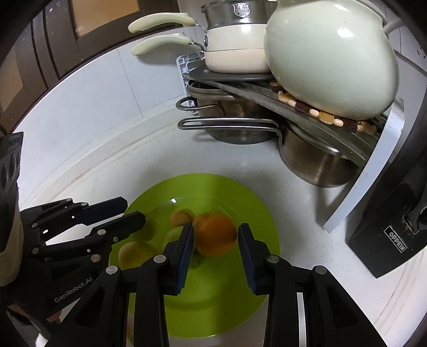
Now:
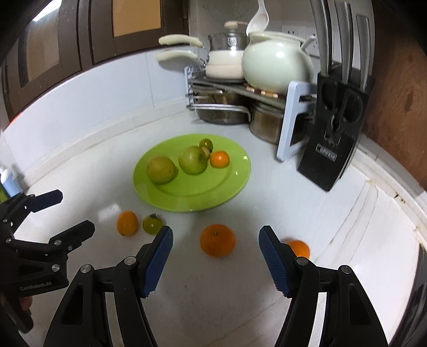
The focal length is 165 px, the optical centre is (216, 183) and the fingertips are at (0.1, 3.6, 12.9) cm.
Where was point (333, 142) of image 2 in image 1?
[411, 230]
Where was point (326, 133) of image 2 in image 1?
[407, 214]
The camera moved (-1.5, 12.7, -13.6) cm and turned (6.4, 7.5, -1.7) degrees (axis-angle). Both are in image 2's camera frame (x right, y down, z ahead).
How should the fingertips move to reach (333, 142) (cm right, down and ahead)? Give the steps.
In image 1: (411, 230)
Lens distortion: too large to triangulate
Depth ≈ 21.7 cm
Right of the camera ≈ 19.6 cm
Down from the camera ≈ -6.7 cm
Offset = (right, down, depth) - fingertips = (19.6, -6.7, 21.7) - (0.1, 3.6, 12.9) = (19.5, -10.3, 8.8) cm
Between the fingers? no
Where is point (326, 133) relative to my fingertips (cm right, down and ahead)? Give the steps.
In image 1: (407, 214)
Lens distortion: too large to triangulate
Depth ≈ 22.3 cm
Right of the camera ≈ 18.6 cm
Down from the camera ≈ -8.4 cm
Offset = (right, down, depth) - fingertips = (18.6, -8.4, 22.3) - (0.1, 3.6, 12.9) = (18.5, -12.0, 9.4) cm
Between the fingers? no
